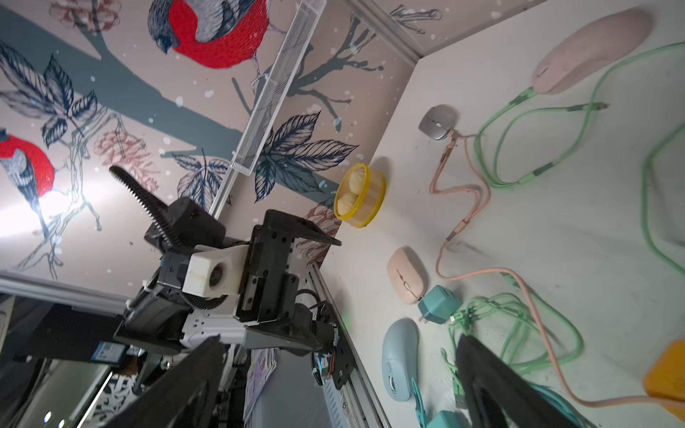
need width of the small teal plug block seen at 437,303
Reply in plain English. To grasp the small teal plug block seen at 437,303, the gripper must open about 5.3 centimetres.
